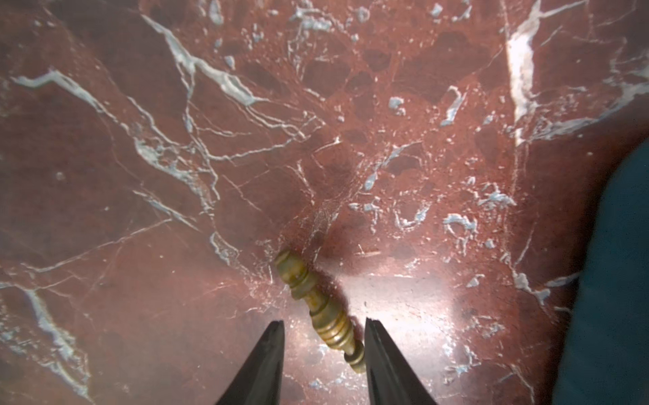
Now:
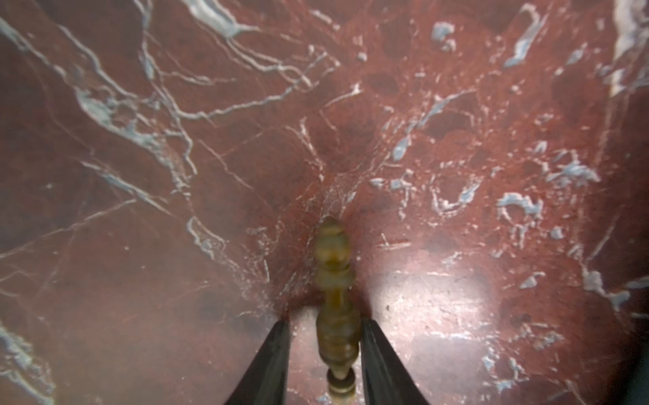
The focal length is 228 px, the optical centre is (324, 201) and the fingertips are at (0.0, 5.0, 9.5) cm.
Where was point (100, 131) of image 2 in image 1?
[150, 168]
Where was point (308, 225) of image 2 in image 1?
[302, 238]
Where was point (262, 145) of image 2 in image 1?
[269, 179]
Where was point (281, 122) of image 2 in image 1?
[283, 163]
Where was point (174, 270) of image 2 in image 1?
[198, 273]
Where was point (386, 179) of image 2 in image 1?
[360, 204]
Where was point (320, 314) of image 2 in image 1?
[310, 309]
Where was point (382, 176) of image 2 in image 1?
[357, 201]
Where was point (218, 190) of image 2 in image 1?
[235, 212]
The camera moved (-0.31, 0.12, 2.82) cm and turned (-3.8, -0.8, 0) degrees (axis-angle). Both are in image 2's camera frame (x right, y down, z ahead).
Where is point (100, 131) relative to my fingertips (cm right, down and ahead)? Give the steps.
Same point in image 1: (150, 168)
Lens distortion: small
Corrected for the turn = (150, 168) rotated by (3.8, 0.8, 0) degrees = (153, 153)
Disparity in x = 153 - 100 = 53 px
Pixels from centre = 153 - 324 = -171 px
Depth = (focal length × move right - pixels from centre × move ahead) / disparity = (228 × (-0.31) - (-171) × 2.82) / 53 = (-70.68 - (-482.22)) / 53 = 411.54 / 53 = 7.8 cm
Right of the camera ≈ -7.6 cm
Down from the camera ≈ -2.2 cm
Offset = (right, down, depth) - fingertips = (-7.6, -2.2, 7.8) - (0.0, 5.0, 9.5) = (-7.6, -7.2, -1.7) cm
Between the fingers? no
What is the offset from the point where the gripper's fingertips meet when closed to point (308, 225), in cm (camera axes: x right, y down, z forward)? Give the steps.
Same point in image 1: (302, 238)
Lens distortion: small
Corrected for the turn = (302, 238) rotated by (3.8, 0.8, 0) degrees = (305, 223)
Disparity in x = 305 - 308 = -3 px, too small to triangulate
Depth by eye ≈ 8.6 cm
Right of the camera = (x - centre x) × depth / focal length = (308 - 324) × 8.6 / 228 = -0.6 cm
Down from the camera = (y - centre y) × depth / focal length = (225 - 201) × 8.6 / 228 = 0.9 cm
Offset = (right, down, depth) - fingertips = (-0.6, 0.9, 8.6) - (0.0, 5.0, 9.5) = (-0.6, -4.1, -0.9) cm
Between the fingers? no
